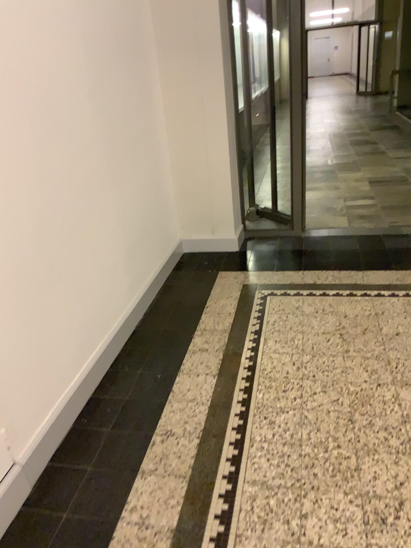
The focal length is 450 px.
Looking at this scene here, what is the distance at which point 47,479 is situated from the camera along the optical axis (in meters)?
1.71

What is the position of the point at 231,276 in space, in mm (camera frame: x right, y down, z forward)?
(190, 58, 3234)

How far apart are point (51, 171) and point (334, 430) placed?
1.56 meters

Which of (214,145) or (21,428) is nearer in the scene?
(21,428)

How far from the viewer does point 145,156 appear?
302cm

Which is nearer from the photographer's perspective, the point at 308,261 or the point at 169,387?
the point at 169,387

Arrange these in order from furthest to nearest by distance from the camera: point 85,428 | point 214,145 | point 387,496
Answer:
point 214,145 → point 85,428 → point 387,496

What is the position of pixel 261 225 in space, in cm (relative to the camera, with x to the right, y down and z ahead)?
(48, -37, 386)

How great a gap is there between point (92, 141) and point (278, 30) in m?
1.86

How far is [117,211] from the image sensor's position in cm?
256

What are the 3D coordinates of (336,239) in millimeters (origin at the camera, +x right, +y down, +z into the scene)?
(1067, -229, 3676)

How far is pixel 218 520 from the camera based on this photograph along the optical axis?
4.93 feet

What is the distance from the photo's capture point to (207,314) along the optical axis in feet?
9.06

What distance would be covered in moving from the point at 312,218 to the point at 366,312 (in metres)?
1.77

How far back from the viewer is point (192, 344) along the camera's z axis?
247cm

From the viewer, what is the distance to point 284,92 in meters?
3.46

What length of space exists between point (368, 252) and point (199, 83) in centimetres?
176

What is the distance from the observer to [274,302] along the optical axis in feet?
9.32

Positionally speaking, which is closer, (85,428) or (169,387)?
(85,428)

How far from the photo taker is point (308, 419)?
188 centimetres

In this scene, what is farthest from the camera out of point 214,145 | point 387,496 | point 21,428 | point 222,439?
point 214,145

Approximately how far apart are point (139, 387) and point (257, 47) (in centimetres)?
331

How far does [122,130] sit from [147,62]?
2.41ft
